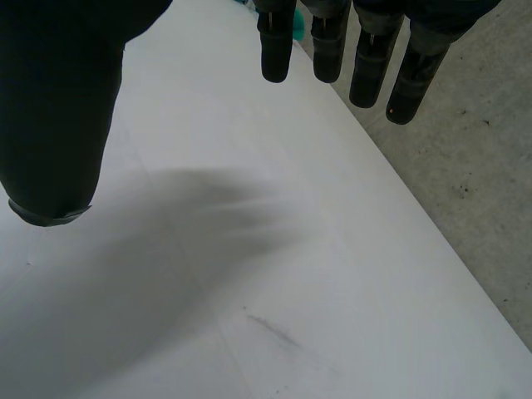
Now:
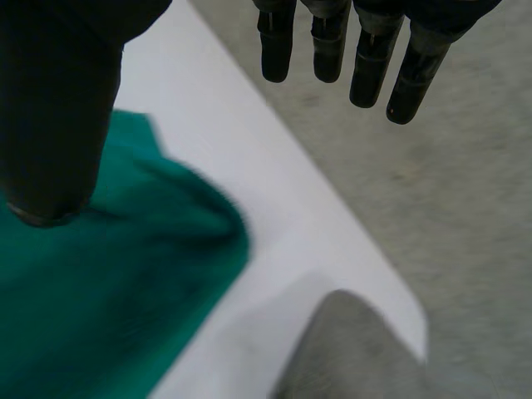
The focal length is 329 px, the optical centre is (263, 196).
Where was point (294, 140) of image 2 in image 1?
[438, 230]
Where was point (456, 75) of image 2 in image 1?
out of view
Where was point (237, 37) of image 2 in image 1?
[383, 127]
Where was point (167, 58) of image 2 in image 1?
[341, 149]
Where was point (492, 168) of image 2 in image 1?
out of view
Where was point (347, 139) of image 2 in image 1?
[503, 236]
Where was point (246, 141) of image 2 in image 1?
[409, 233]
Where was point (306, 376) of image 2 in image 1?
out of view
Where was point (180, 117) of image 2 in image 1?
[364, 208]
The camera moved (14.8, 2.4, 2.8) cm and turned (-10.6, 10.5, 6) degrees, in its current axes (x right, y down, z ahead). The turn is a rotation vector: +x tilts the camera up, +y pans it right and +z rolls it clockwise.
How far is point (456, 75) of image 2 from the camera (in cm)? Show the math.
Match in image 1: out of view, so can't triangulate
Depth ≈ 47.9 cm
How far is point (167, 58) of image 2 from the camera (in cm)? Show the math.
Match in image 1: (341, 149)
Lens distortion: small
With the camera's turn undone = (341, 149) rotated by (10.6, -10.5, -6) degrees = (273, 81)
Shift in x = 273 − 167 = 106 px
Pixels from centre = 273 − 263 = 10 px
Depth = (focal length × move right − pixels from centre × move ahead) / shift = (329 × 14.8 − 10 × 2.8) / 106 = (4869.2 − 28) / 106 = 4841.2 / 106 = 45.7 cm
